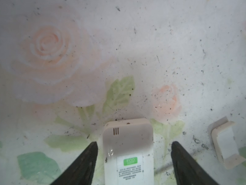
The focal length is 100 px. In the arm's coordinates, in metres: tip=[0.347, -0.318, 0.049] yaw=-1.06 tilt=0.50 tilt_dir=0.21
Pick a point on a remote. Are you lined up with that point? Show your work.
Remote: pixel (127, 137)
Going straight down, the gripper lands at: (132, 141)
Gap right in the image ≈ -0.005 m
Gap up in the image ≈ 0.004 m
Image right, in the arm's axes = (cos(yaw), sin(yaw)) = (cos(-1.06), sin(-1.06)) = (0.489, -0.872)
Image up, in the arm's axes = (-sin(yaw), cos(yaw)) = (0.872, 0.489)
Move = gap right · image right + gap up · image up = -0.005 · (0.489, -0.872) + 0.004 · (0.872, 0.489) = (0.001, 0.006) m
New position = tip + move = (0.347, -0.318) + (0.001, 0.006) = (0.348, -0.312) m
Length of the move = √(0.001² + 0.006²) = 0.006 m
Lined up (within 0.02 m)? 0.006 < 0.02, so yes
